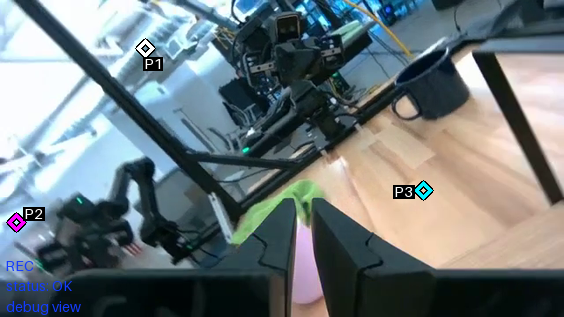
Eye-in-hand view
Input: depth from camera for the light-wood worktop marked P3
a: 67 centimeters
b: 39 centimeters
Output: b
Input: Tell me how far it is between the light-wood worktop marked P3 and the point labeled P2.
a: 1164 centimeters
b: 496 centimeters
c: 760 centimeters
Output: b
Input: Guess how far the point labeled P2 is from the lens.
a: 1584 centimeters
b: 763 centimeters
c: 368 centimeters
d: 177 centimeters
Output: c
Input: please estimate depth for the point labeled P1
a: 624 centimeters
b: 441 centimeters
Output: b
